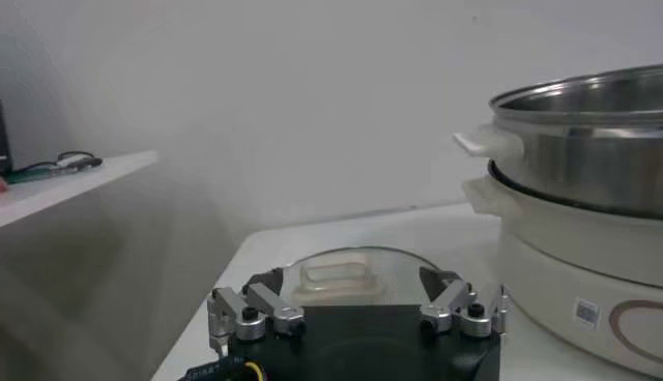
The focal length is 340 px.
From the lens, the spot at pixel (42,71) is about 0.64 m away.
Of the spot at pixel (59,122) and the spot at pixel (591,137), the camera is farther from the spot at pixel (59,122).
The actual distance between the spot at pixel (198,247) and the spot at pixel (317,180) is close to 0.32 m.
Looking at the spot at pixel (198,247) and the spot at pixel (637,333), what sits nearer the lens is the spot at pixel (637,333).
